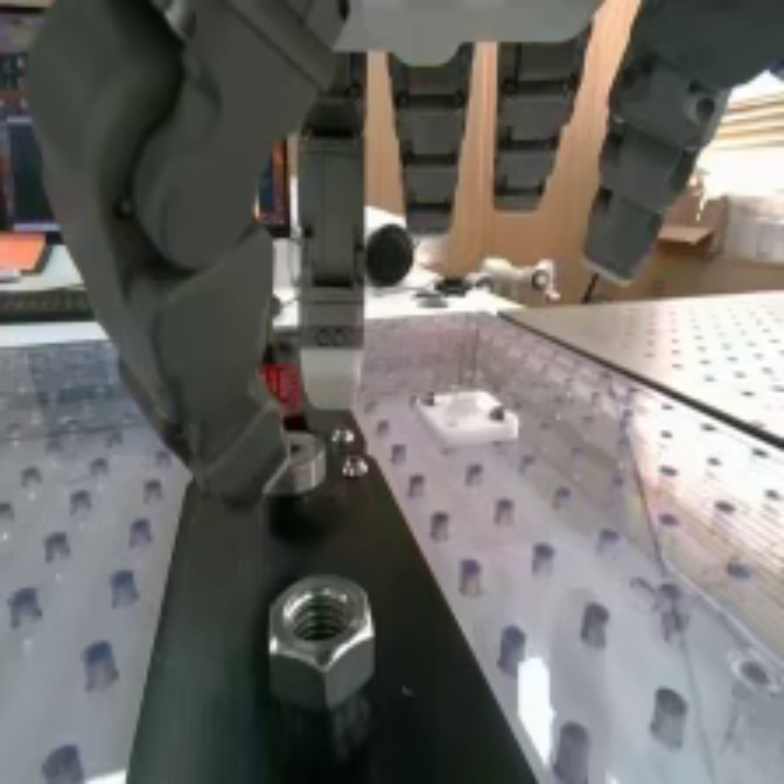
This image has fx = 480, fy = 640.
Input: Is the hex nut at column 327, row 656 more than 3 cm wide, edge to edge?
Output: No
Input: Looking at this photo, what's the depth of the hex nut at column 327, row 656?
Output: 7.9 cm
